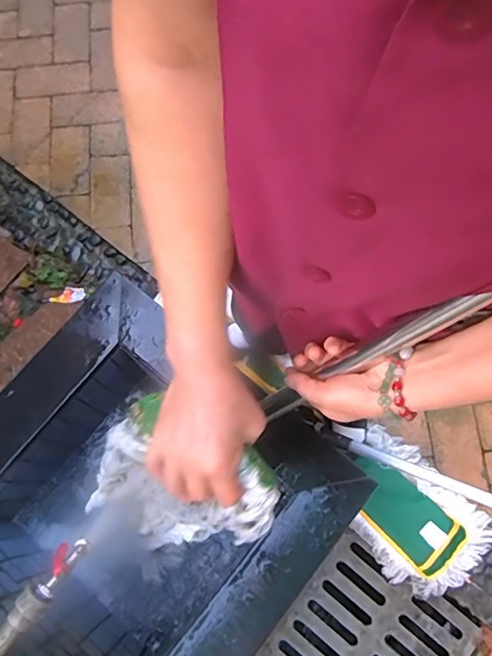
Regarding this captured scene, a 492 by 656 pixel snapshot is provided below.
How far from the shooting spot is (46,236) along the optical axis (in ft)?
4.62

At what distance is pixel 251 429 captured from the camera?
0.41 m

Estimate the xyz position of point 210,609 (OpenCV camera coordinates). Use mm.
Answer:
(-61, 481, 839)

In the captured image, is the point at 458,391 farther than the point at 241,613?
No

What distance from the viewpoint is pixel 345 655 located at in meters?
1.08

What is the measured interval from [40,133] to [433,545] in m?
1.50

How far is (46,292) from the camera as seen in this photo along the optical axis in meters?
1.36

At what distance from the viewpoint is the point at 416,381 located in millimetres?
406

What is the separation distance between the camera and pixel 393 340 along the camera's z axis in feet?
1.34

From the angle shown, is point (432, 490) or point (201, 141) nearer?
point (201, 141)

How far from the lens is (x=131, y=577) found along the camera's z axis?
1063 mm

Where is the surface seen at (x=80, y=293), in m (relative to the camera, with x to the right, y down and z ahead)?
(-0.446, -0.089, 1.364)

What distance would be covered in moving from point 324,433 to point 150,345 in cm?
43.0

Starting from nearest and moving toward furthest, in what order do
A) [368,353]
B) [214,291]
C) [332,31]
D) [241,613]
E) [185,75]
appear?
[332,31]
[185,75]
[214,291]
[368,353]
[241,613]

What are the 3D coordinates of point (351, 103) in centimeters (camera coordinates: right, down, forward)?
(3.7, -7.8, 18.5)

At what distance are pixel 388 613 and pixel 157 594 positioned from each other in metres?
0.52

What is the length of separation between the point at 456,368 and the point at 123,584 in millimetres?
950

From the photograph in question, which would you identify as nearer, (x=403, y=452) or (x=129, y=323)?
(x=129, y=323)

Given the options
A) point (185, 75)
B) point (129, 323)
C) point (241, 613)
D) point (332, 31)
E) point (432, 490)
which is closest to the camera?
point (332, 31)

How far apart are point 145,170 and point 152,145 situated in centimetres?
1.7

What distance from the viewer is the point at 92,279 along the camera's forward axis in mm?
1371

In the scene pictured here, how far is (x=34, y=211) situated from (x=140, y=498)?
0.99m

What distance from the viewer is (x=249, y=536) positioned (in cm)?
45.9
